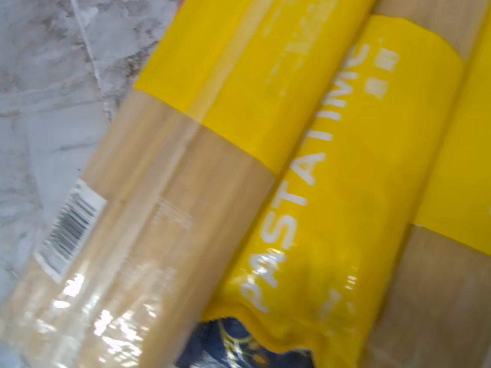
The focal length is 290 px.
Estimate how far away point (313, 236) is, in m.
0.128
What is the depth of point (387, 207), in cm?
13.0
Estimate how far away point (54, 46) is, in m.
0.267
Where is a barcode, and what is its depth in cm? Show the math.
Pixel: (74, 222)
Edge pixels: (46, 272), (92, 191)
Apparent size = sqrt((92 - 46)**2 + (272 - 191)**2) = 93 px
Actual size ~ 3.8 cm
Depth = focal length * actual size / apparent size = 290 * 3.8 / 93 = 11.8 cm
